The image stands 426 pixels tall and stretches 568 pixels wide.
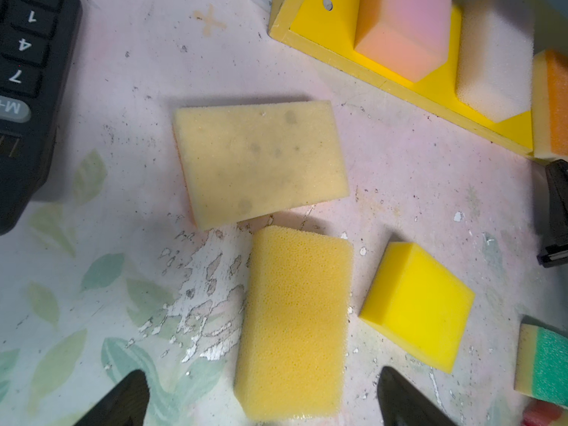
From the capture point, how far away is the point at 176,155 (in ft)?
0.55

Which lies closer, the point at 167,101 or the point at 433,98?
the point at 167,101

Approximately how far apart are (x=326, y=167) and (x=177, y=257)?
0.12 meters

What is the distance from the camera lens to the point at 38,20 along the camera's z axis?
0.13m

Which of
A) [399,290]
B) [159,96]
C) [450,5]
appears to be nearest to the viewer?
[159,96]

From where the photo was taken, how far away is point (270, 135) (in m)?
0.18

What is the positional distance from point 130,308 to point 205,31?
0.18m

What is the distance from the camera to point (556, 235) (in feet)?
0.98

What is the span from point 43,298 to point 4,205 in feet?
0.18

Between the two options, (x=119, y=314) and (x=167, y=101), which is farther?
(x=167, y=101)

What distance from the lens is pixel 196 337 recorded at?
15.9 centimetres

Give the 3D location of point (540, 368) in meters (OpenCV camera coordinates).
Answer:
(0.271, 0.155, 0.288)

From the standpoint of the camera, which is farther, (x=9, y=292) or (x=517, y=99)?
(x=517, y=99)

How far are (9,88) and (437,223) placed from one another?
0.33 meters

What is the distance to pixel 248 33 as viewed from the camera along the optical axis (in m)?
0.20

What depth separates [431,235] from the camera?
26.4 cm

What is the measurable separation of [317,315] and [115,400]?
0.12 meters

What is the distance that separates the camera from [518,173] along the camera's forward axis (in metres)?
0.34

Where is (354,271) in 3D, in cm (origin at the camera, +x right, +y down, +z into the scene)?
(5.8, 4.8, 22.0)

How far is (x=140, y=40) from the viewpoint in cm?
16.7

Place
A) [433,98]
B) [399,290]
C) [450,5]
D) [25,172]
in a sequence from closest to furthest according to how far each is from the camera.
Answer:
[25,172] < [399,290] < [450,5] < [433,98]

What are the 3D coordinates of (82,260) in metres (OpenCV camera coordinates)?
(-0.118, 0.026, 0.137)

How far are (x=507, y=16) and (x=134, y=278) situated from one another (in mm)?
389
